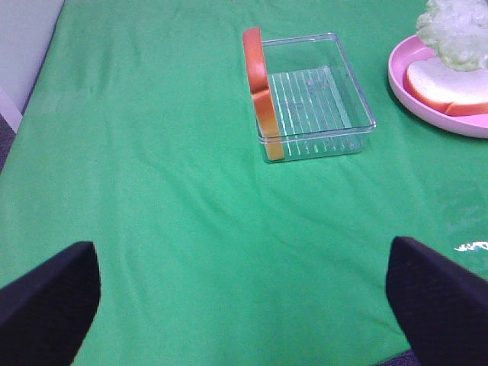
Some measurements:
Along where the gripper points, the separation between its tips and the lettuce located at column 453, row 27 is 0.33 m.
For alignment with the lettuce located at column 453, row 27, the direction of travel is right.
